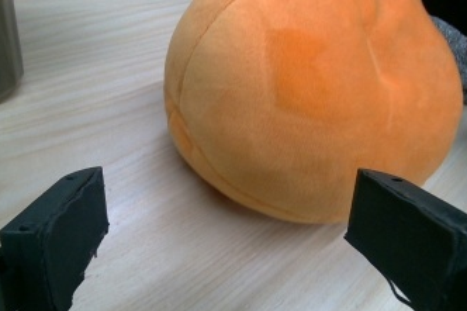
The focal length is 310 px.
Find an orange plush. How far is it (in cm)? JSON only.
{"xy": [314, 89], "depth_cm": 11.7}
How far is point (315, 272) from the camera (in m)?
0.150
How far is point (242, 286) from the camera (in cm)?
13.7
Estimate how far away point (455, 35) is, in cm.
29.6
